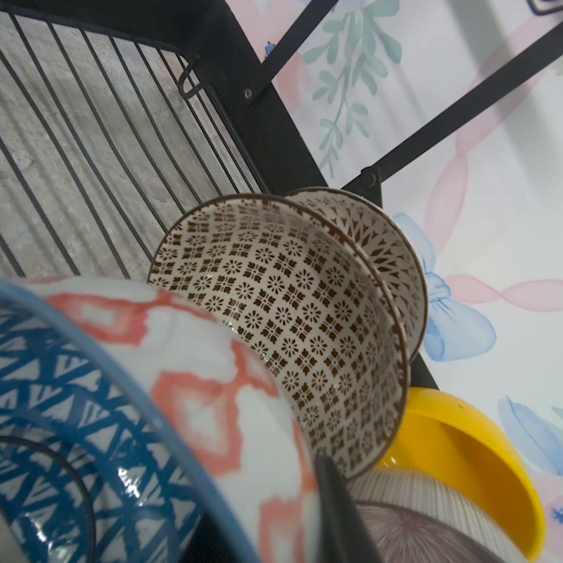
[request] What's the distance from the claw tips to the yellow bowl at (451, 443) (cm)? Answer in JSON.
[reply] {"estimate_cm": 16.9}
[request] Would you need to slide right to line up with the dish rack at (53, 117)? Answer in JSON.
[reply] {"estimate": false}
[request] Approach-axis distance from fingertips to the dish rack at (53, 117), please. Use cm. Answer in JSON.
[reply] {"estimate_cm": 14.0}
